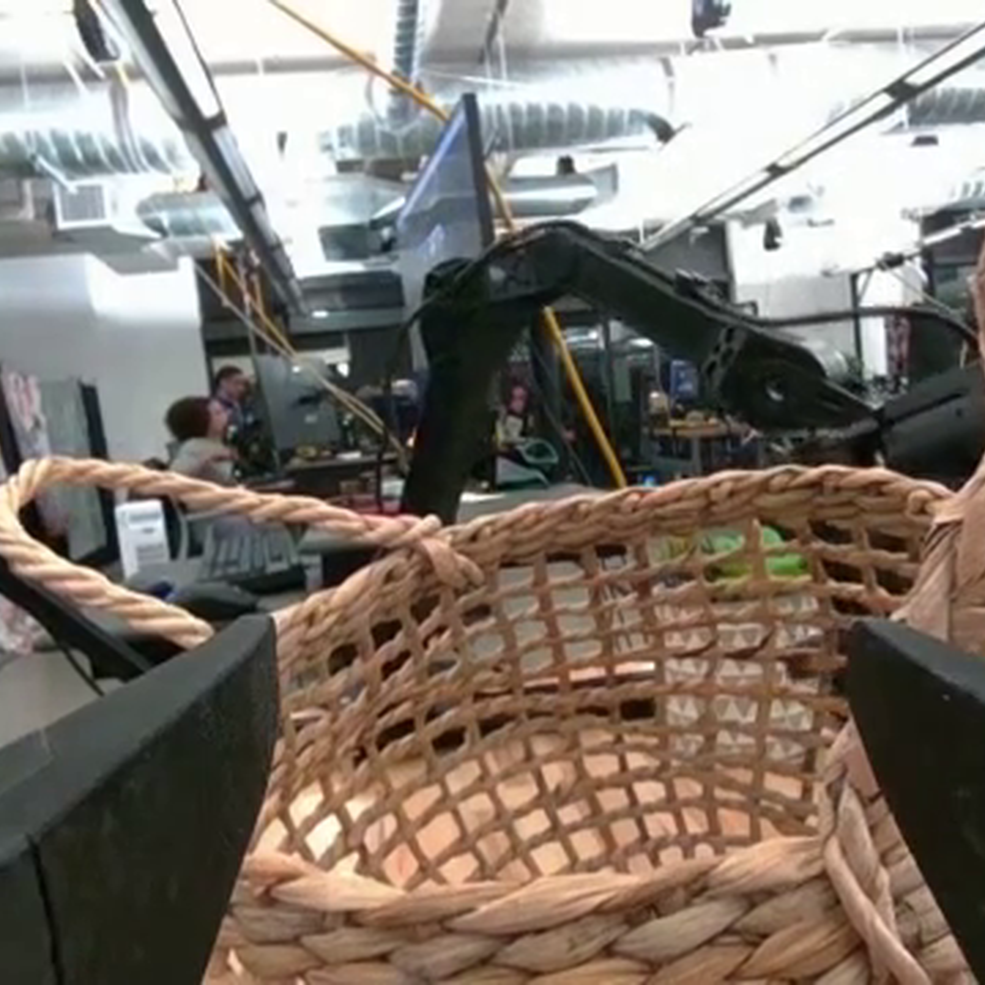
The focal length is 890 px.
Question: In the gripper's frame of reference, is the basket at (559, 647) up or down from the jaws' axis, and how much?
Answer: It's 0.147 metres down.

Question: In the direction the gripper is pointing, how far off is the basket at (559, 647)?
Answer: It's 0.254 metres.

